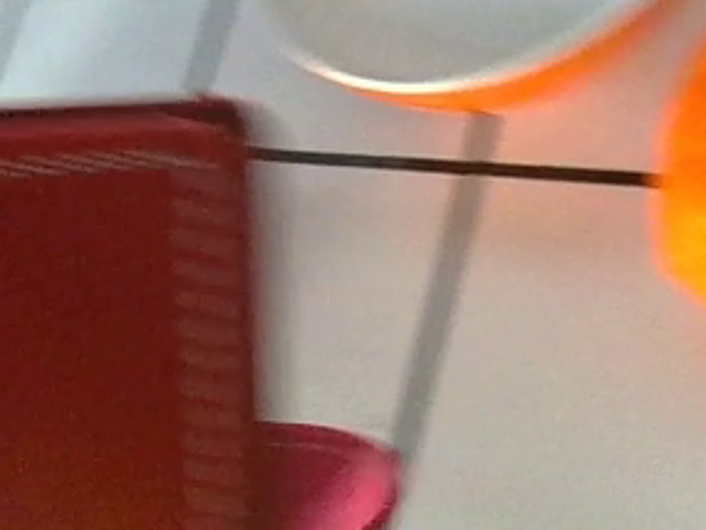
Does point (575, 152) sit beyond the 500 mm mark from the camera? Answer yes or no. No.
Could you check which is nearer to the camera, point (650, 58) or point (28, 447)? Point (28, 447), I think.
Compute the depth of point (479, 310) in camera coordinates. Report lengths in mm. Approximately 244 mm.
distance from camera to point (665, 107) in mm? Approximately 242 mm.
